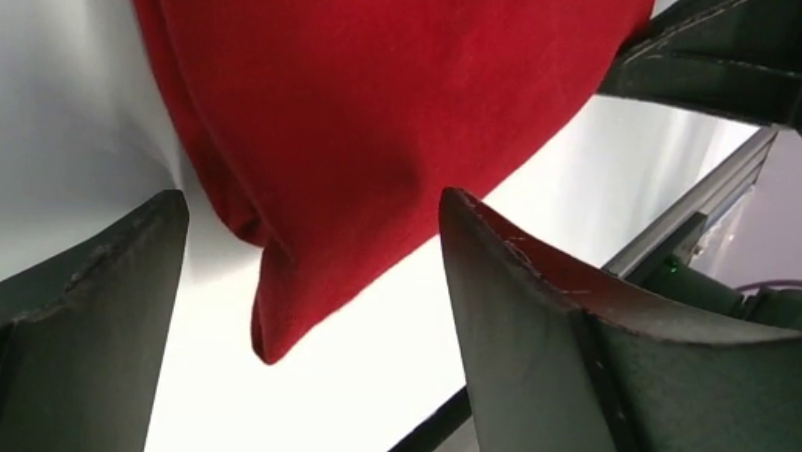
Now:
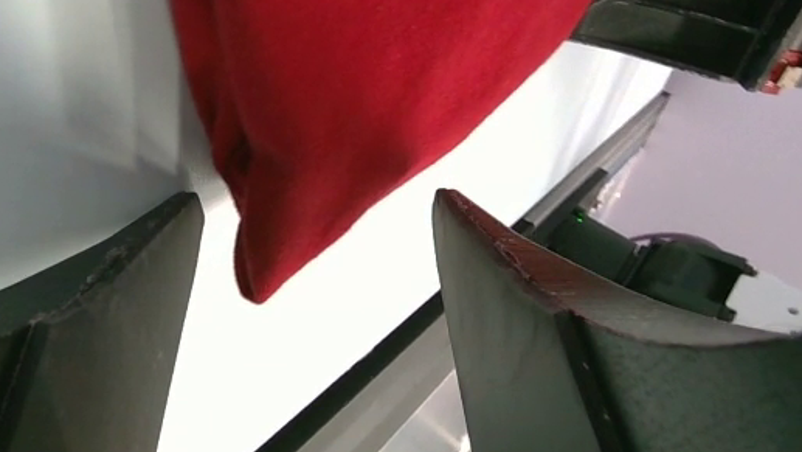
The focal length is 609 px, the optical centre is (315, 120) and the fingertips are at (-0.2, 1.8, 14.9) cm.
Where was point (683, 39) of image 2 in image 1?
[728, 88]
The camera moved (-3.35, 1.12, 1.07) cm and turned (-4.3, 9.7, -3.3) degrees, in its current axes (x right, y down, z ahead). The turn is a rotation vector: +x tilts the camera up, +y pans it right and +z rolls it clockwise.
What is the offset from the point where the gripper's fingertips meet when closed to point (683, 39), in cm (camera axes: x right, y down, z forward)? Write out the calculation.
In image 1: (728, 88)
Lens distortion: small
With the camera's turn undone = (728, 88) rotated by (4.3, -9.7, 3.3) degrees = (596, 66)
Shift in x = 596 - 683 = -87 px
Pixels from centre = 596 - 315 = 281 px
Depth = (focal length * move right - pixels from centre * move ahead) / shift = (609 * (-3.35) - 281 * 1.07) / (-87) = (-2040.15 - 300.67) / (-87) = -2340.82 / (-87) = 26.9 cm
Right of the camera ~ 16.4 cm
Down from the camera ~ -3.5 cm
From the fingertips = (right, down, depth) - fingertips = (16.4, -3.5, 26.9) - (-0.2, 1.8, 14.9) = (16.6, -5.3, 12.0) cm
Between the fingers? no
